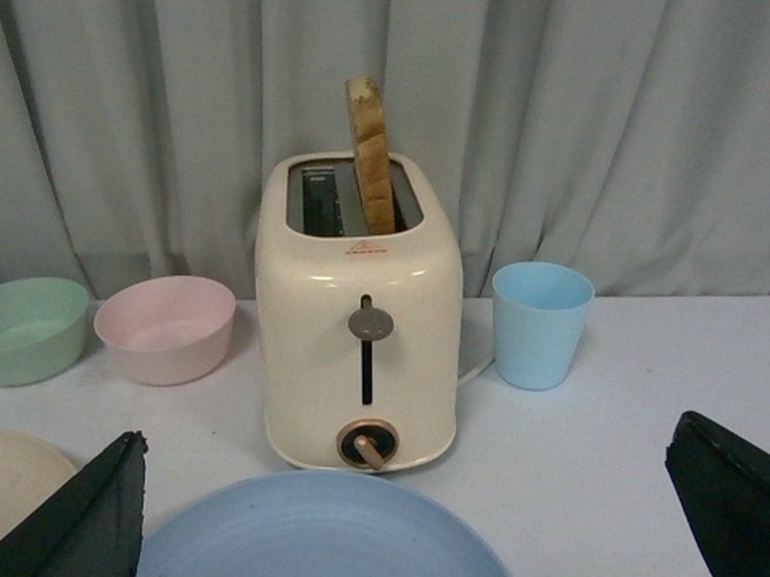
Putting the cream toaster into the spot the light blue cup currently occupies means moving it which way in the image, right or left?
right
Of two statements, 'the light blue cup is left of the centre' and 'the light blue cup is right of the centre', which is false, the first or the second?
the first
